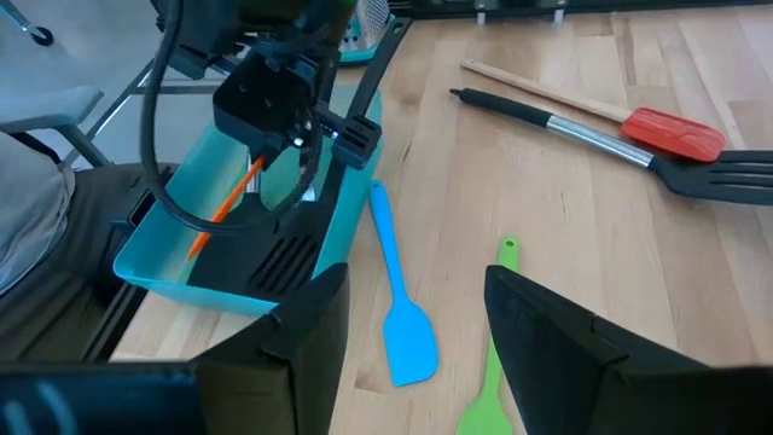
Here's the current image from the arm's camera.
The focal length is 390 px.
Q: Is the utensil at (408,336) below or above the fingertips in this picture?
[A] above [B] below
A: B
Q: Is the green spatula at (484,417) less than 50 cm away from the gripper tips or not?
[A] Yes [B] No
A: A
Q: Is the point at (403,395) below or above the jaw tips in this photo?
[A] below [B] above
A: A
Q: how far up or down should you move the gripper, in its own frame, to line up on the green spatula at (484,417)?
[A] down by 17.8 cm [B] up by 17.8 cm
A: A
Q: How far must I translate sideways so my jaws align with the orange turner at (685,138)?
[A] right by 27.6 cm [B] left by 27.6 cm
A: A
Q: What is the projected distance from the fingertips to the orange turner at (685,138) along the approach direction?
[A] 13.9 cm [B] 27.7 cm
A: B
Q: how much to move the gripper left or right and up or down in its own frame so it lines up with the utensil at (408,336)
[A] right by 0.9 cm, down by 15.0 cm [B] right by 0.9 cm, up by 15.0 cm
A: A
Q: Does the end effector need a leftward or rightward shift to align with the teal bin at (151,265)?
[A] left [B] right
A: A
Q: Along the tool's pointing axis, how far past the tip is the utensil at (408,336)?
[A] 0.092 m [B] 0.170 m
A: B
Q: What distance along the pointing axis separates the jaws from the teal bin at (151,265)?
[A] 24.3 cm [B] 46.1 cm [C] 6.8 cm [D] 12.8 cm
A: A
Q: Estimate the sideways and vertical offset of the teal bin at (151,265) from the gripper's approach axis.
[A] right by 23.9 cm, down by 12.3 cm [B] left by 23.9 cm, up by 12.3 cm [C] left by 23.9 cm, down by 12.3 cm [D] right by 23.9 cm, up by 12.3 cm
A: C
